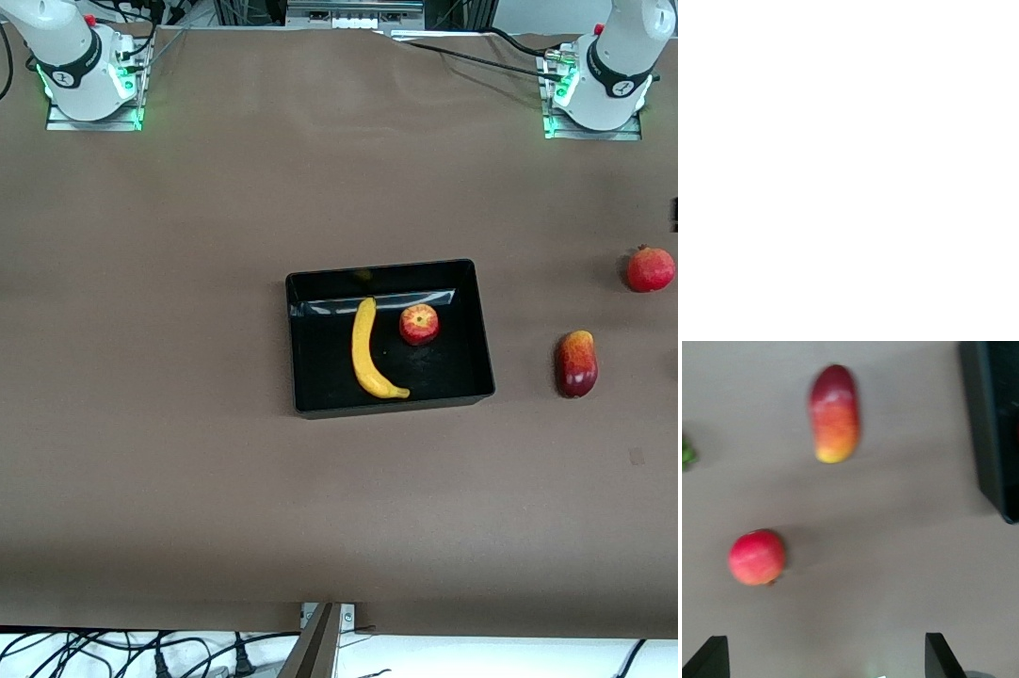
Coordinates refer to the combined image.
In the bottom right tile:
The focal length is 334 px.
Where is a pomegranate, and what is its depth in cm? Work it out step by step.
Position in the image: (757, 556)
Opposite edges: (729, 562), (786, 553)
Apparent span = sqrt((786 - 729)**2 + (562 - 553)**2) = 58 px
Real span ~ 8.2 cm
Distance = focal length * real span / apparent span = 334 * 8.2 / 58 = 47.2 cm
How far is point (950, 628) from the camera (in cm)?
59.3
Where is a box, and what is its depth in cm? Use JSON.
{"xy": [985, 435], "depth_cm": 41.1}
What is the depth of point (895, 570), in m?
0.55
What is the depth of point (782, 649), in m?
0.60
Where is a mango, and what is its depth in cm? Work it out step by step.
Position in the image: (834, 413)
Opposite edges: (828, 367), (841, 460)
Apparent span = sqrt((841 - 828)**2 + (460 - 367)**2) = 94 px
Real span ~ 11.4 cm
Distance = focal length * real span / apparent span = 334 * 11.4 / 94 = 40.5 cm
